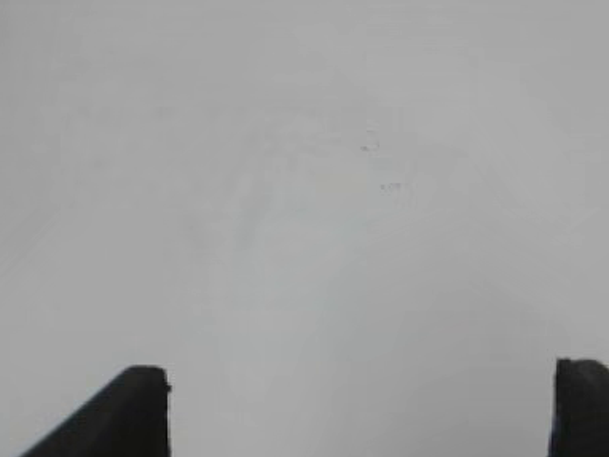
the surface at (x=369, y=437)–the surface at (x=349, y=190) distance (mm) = 139
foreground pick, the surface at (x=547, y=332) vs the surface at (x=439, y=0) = surface at (x=547, y=332)
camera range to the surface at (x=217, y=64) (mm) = 477
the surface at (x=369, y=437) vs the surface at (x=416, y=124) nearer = surface at (x=369, y=437)
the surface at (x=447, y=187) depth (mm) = 418
